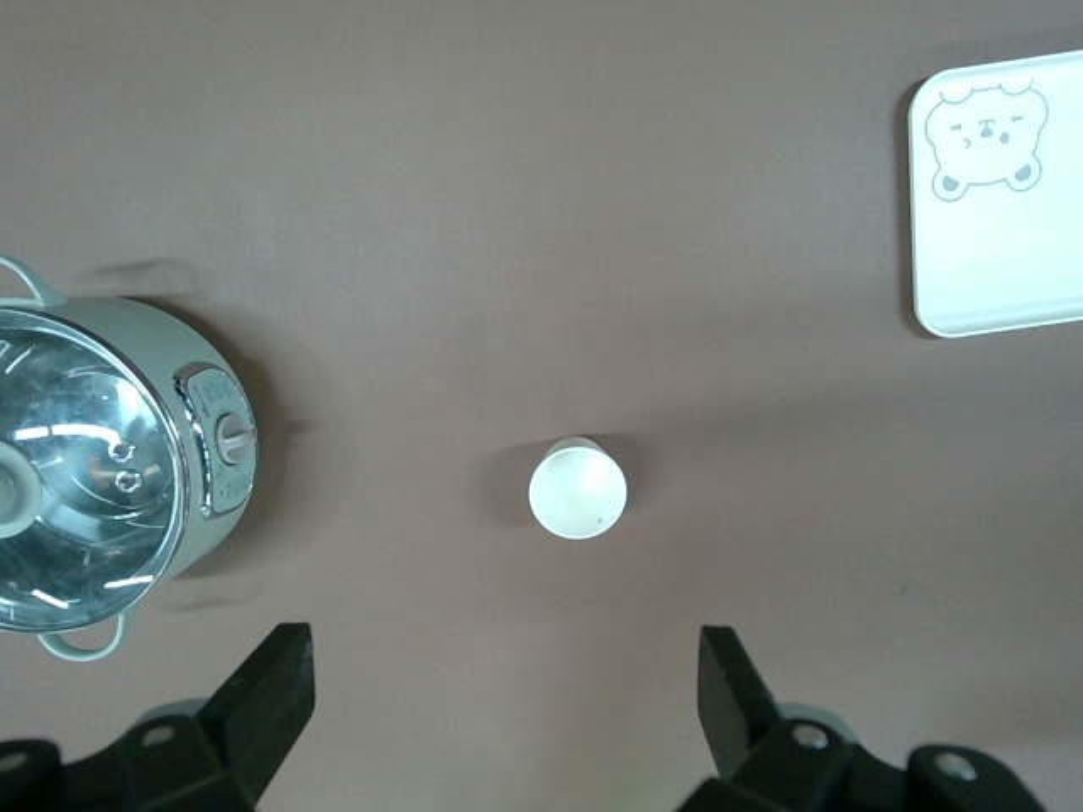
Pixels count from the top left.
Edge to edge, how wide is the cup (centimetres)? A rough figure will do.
8cm

